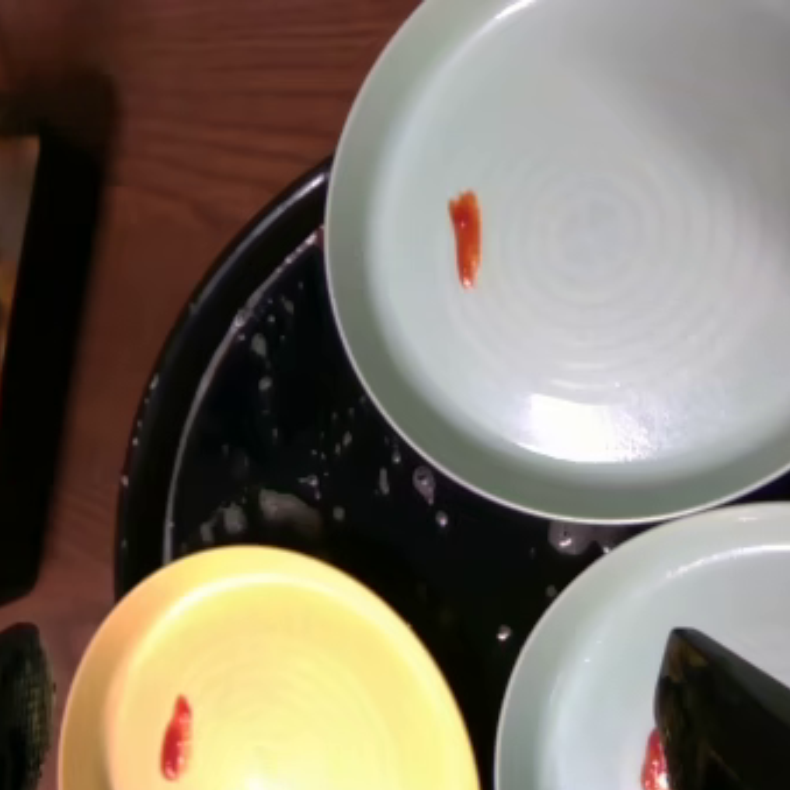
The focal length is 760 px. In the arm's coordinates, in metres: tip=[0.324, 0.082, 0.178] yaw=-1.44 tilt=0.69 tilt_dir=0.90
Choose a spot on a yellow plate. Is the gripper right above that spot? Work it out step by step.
Yellow plate: at (283, 700)
Spot straight below the gripper: (611, 550)
Gap right in the picture ≈ -0.131 m
Gap up in the picture ≈ -0.071 m
Picture right, in the arm's axes = (cos(yaw), sin(yaw)) = (cos(-1.44), sin(-1.44)) = (0.130, -0.991)
Picture up, in the arm's axes = (-sin(yaw), cos(yaw)) = (0.991, 0.130)
Move = gap right × picture right + gap up × picture up = -0.131 × (0.130, -0.991) + (-0.071) × (0.991, 0.130) = (-0.087, 0.121) m
Target = tip + move = (0.324, 0.082) + (-0.087, 0.121) = (0.237, 0.203) m
Length of the move = √((-0.087)² + 0.121²) = 0.149 m
Lined up (within 0.02 m)? 0.149 ≥ 0.02, so no
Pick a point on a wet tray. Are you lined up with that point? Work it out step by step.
Wet tray: at (306, 443)
Spot straight below the gripper: (611, 550)
Gap right in the picture ≈ -0.127 m
Gap up in the picture ≈ 0.034 m
Picture right, in the arm's axes = (cos(yaw), sin(yaw)) = (cos(-1.44), sin(-1.44)) = (0.130, -0.991)
Picture up, in the arm's axes = (-sin(yaw), cos(yaw)) = (0.991, 0.130)
Move = gap right × picture right + gap up × picture up = -0.127 × (0.130, -0.991) + 0.034 × (0.991, 0.130) = (0.017, 0.130) m
Target = tip + move = (0.324, 0.082) + (0.017, 0.130) = (0.341, 0.212) m
Length of the move = √(0.017² + 0.130²) = 0.131 m
Lined up (within 0.02 m)? 0.131 ≥ 0.02, so no
